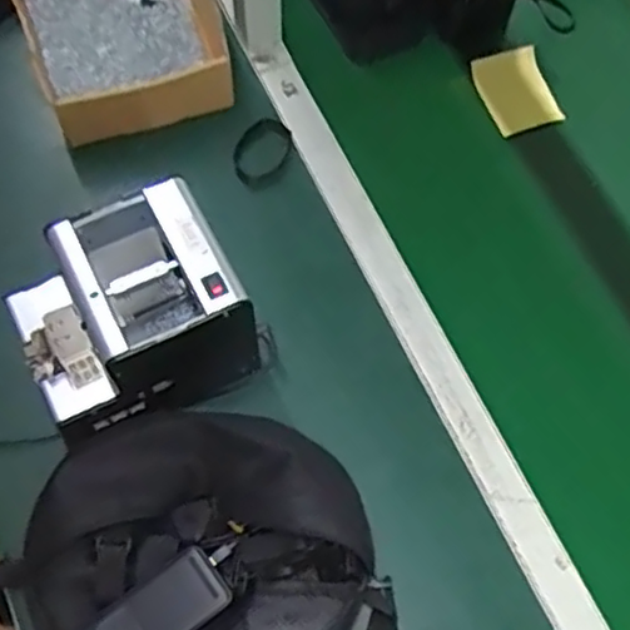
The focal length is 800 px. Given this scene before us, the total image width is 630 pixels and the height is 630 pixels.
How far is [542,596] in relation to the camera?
0.647 meters

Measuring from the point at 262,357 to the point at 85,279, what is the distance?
0.163 meters

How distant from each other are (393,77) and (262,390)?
0.392 meters

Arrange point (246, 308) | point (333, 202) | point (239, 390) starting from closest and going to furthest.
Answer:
point (246, 308) < point (239, 390) < point (333, 202)

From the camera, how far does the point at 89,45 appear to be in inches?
33.74

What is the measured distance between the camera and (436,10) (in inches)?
34.04

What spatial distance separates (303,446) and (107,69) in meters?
0.474

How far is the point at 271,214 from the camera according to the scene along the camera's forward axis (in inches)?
31.62

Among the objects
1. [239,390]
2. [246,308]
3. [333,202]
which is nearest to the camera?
[246,308]

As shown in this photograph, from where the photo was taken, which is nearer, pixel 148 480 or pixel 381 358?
pixel 148 480

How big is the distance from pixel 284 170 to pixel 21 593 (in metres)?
0.459

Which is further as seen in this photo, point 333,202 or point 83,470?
point 333,202

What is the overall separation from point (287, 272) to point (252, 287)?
3.8 cm

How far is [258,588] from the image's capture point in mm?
641

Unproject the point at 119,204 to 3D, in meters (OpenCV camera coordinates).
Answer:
(-0.150, -0.084, 0.625)

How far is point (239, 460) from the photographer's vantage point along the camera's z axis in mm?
635

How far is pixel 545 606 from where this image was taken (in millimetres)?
644

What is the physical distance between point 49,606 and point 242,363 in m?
0.253

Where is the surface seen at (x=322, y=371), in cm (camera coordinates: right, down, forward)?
(0.7, 5.3, 73.7)

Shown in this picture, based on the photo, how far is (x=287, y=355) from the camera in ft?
2.421

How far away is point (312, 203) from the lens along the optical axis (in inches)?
31.43

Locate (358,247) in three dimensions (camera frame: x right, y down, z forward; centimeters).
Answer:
(4.2, -6.5, 77.7)

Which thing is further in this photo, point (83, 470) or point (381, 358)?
point (381, 358)
